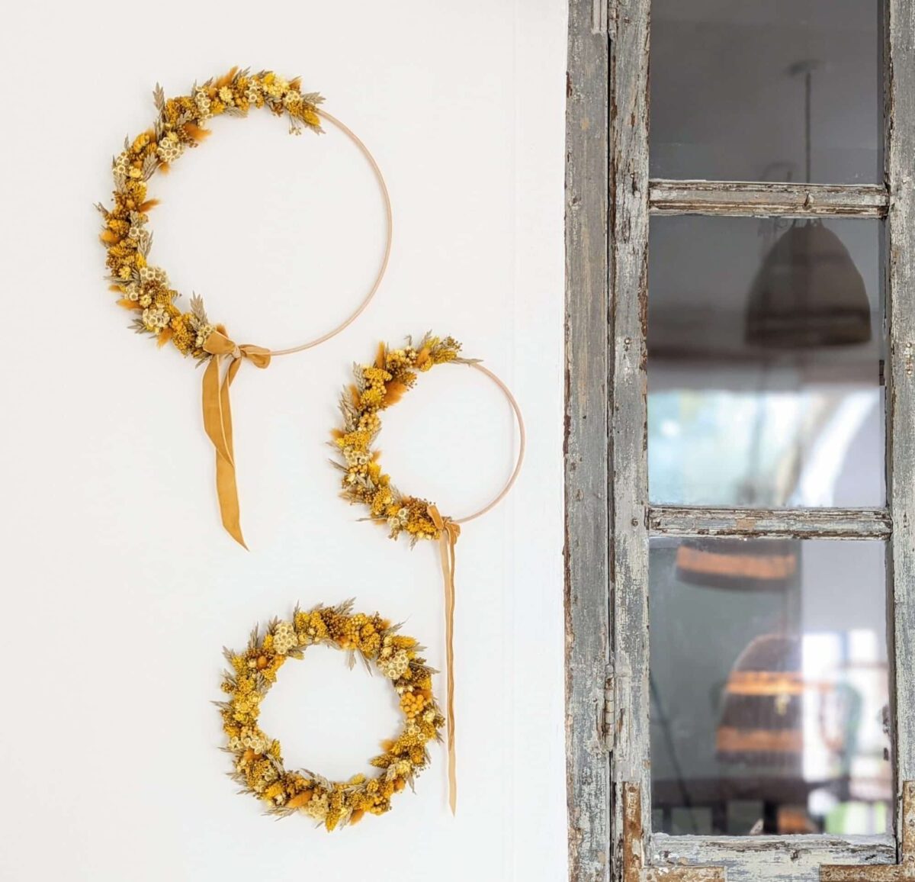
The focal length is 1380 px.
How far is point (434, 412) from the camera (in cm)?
164.5
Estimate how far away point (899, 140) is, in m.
1.703
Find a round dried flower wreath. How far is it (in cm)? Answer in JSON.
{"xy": [267, 751], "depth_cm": 159.1}
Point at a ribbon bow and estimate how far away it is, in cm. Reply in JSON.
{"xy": [448, 574], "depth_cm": 161.2}
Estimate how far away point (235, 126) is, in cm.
163.9
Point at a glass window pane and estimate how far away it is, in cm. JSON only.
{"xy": [769, 688], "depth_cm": 169.0}
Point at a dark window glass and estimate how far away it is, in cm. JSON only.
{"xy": [765, 362], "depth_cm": 170.3}
